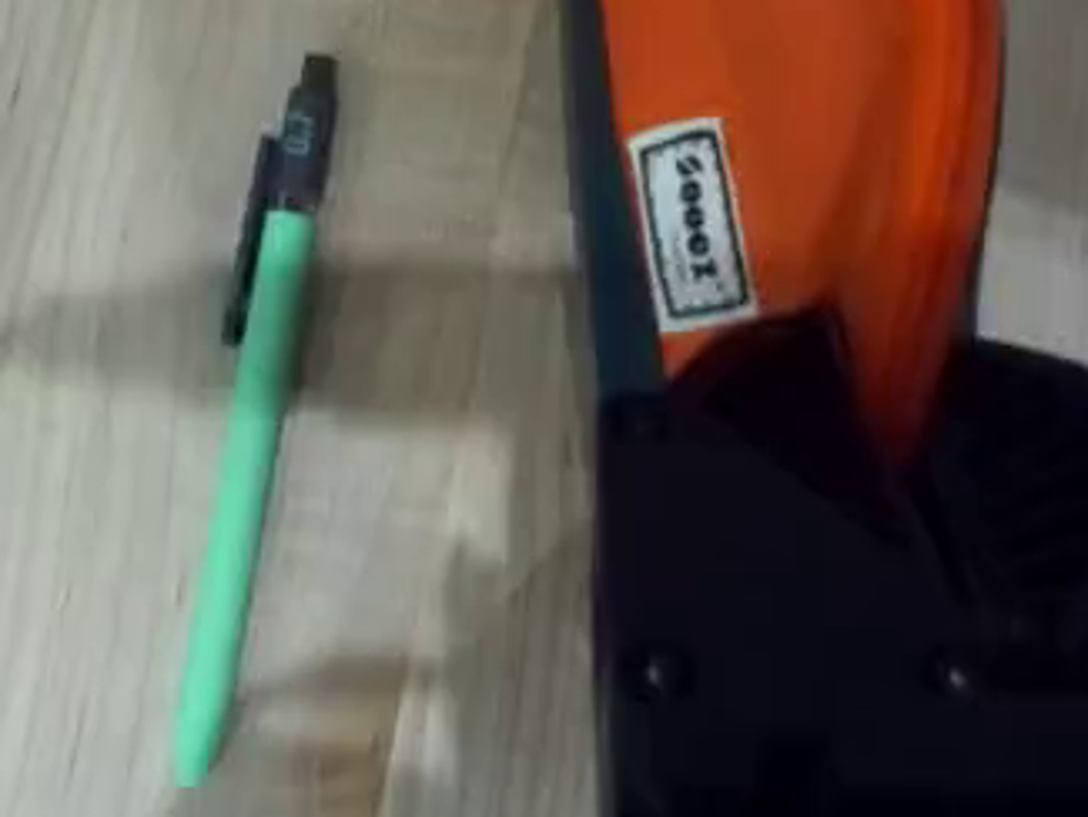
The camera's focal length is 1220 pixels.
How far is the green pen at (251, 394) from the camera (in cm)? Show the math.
Actual span ≈ 14.6 cm
Edge pixels: (186, 786), (308, 59)
Apparent span = sqrt((308 - 186)^2 + (786 - 59)^2) = 737 px
Distance = focal length * actual span / apparent span = 1220 * 14.6 / 737 = 24.2 cm
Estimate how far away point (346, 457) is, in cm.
25.0
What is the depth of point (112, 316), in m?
0.25
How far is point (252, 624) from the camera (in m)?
0.24
